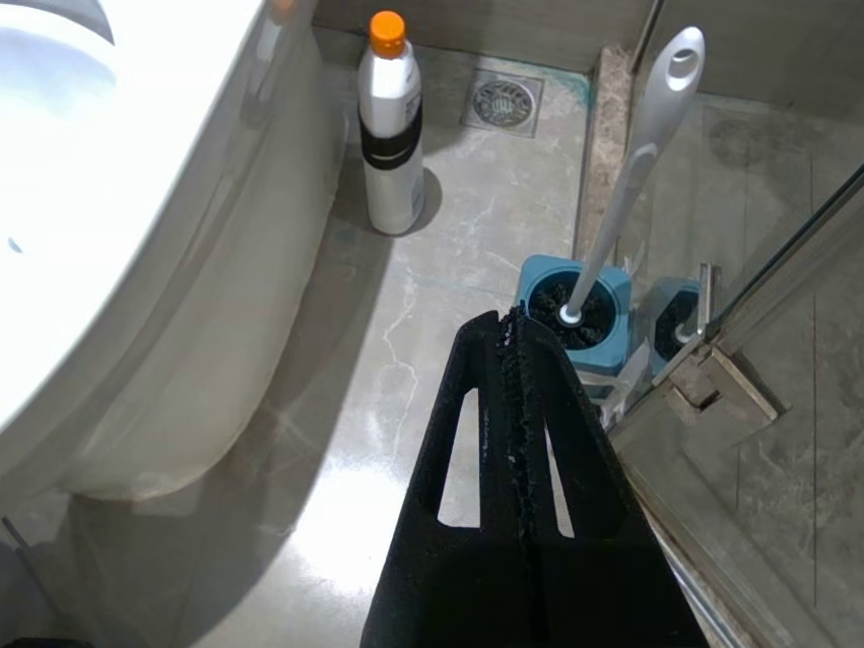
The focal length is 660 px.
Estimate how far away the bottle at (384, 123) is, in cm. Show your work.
Physical span ≈ 6.4 cm
Opposite edges: (360, 124), (423, 122)
Span in pixels = √((423 − 360)² + (124 − 122)²) = 63 px
Distance from the camera = focal length × physical span ÷ span in pixels = 660 × 6.4 ÷ 63 = 67.0 cm
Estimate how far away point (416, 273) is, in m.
0.788
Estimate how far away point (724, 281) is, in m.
0.407
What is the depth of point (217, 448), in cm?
67.9
